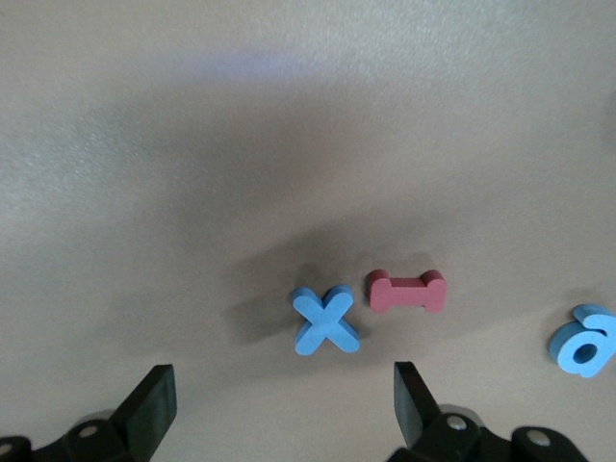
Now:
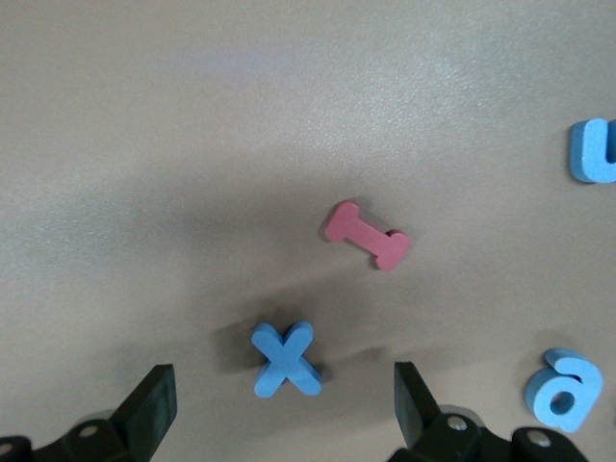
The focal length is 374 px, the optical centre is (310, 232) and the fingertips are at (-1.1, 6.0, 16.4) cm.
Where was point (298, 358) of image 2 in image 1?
[338, 320]
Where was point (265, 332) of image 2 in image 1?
[305, 297]
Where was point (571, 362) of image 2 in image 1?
[599, 318]
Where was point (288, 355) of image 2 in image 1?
[328, 317]
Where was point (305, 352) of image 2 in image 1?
[345, 315]
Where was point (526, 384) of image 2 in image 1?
[551, 336]
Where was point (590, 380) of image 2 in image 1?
[614, 334]
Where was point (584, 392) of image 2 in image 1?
[607, 344]
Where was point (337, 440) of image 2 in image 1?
[372, 388]
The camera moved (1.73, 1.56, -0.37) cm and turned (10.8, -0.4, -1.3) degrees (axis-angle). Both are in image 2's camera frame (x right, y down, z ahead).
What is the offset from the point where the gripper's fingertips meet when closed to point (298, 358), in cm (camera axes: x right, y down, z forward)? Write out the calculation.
Same point in image 1: (338, 320)
Lens distortion: small
Corrected for the turn = (338, 320) rotated by (-10.8, 0.4, 1.3) degrees = (340, 400)
Disparity in x = 340 − 298 = 42 px
Pixels from centre = 340 − 310 = 30 px
Depth = (focal length × move right − pixels from centre × move ahead) ÷ disparity = (374 × 1.73 − 30 × (-0.37)) ÷ 42 = (647.02 − (-11.1)) ÷ 42 = 658.12 ÷ 42 = 15.7 cm
Right of the camera = (x − centre x) × depth ÷ focal length = (298 − 310) × 15.7 ÷ 374 = -0.5 cm
Down from the camera = (y − centre y) × depth ÷ focal length = (358 − 232) × 15.7 ÷ 374 = 5.3 cm
Offset = (right, down, depth) − fingertips = (-0.5, 5.3, 15.7) − (-1.1, 6.0, 16.4) = (0.6, -0.7, -0.7) cm
Is that point where the fingertips would close? yes
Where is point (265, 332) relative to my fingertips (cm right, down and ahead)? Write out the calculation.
Same point in image 1: (305, 297)
Lens distortion: small
Corrected for the turn = (305, 297) rotated by (-10.8, 0.4, 1.3) degrees = (305, 373)
Disparity in y = 373 − 332 = 41 px
Pixels from centre = 373 − 232 = 141 px
Depth = (focal length × move down − pixels from centre × move ahead) ÷ disparity = (374 × 1.56 − 141 × (-0.37)) ÷ 41 = (583.44 − (-52.17)) ÷ 41 = 635.61 ÷ 41 = 15.5 cm
Right of the camera = (x − centre x) × depth ÷ focal length = (265 − 310) × 15.5 ÷ 374 = -1.9 cm
Down from the camera = (y − centre y) × depth ÷ focal length = (332 − 232) × 15.5 ÷ 374 = 4.1 cm
Offset = (right, down, depth) − fingertips = (-1.9, 4.1, 15.5) − (-1.1, 6.0, 16.4) = (-0.8, -1.9, -0.9) cm
Is that point where the fingertips would close? no
